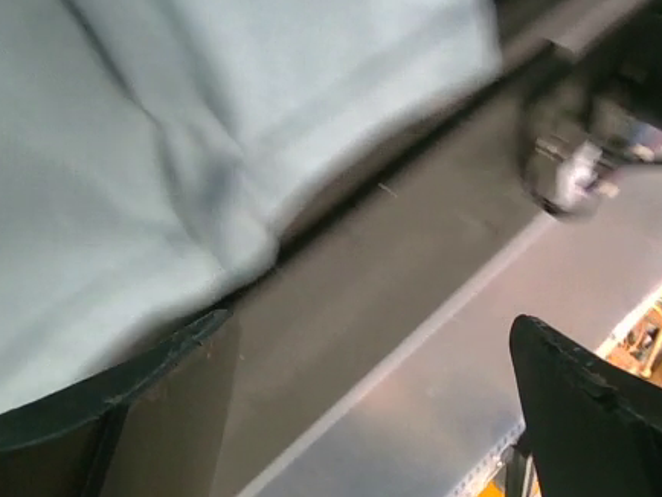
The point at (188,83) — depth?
about 18.1 cm
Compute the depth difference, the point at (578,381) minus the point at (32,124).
about -6.1 cm
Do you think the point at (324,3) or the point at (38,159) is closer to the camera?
the point at (38,159)
